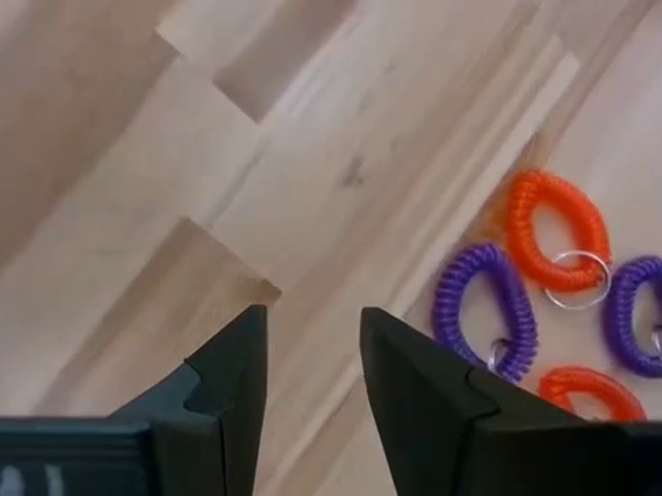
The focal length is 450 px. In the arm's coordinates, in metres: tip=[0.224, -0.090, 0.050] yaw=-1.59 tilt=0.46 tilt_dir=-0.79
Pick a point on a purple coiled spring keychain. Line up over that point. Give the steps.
Purple coiled spring keychain: at (482, 256)
Going straight down, the gripper lands at: (263, 302)
Gap right in the picture ≈ 0.091 m
Gap up in the picture ≈ 0.015 m
Picture right, in the arm's axes = (cos(yaw), sin(yaw)) = (cos(-1.59), sin(-1.59)) = (-0.019, -1.000)
Picture up, in the arm's axes = (-sin(yaw), cos(yaw)) = (1.000, -0.019)
Move = gap right · picture right + gap up · picture up = 0.091 · (-0.019, -1.000) + 0.015 · (1.000, -0.019) = (0.013, -0.091) m
Goal = tip + move = (0.224, -0.090) + (0.013, -0.091) = (0.237, -0.181) m
Distance to move = √(0.013² + (-0.091)²) = 0.092 m
Lined up before moving (within 0.02 m)? 0.092 ≥ 0.02, so no
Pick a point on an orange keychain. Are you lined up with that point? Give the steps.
Orange keychain: at (568, 379)
Going straight down, the gripper lands at: (263, 302)
Gap right in the picture ≈ 0.143 m
Gap up in the picture ≈ -0.041 m
Picture right, in the arm's axes = (cos(yaw), sin(yaw)) = (cos(-1.59), sin(-1.59)) = (-0.019, -1.000)
Picture up, in the arm's axes = (-sin(yaw), cos(yaw)) = (1.000, -0.019)
Move = gap right · picture right + gap up · picture up = 0.143 · (-0.019, -1.000) + (-0.041) · (1.000, -0.019) = (-0.044, -0.142) m
Goal = tip + move = (0.224, -0.090) + (-0.044, -0.142) = (0.180, -0.232) m
Distance to move = √((-0.044)² + (-0.142)²) = 0.149 m
Lined up (within 0.02 m)? 0.149 ≥ 0.02, so no
